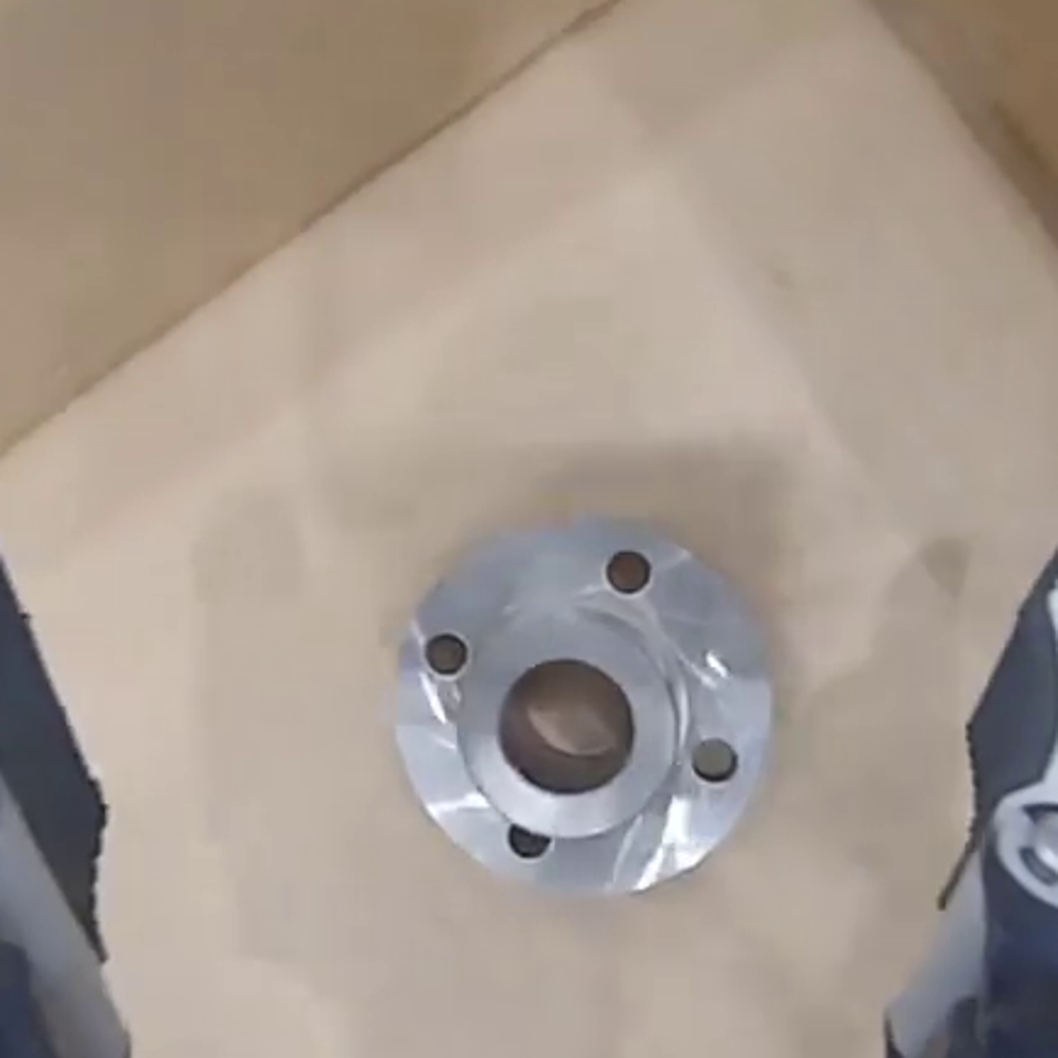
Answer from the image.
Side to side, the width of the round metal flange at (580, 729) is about 5.6 cm.
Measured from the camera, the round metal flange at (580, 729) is 16.0 cm away.
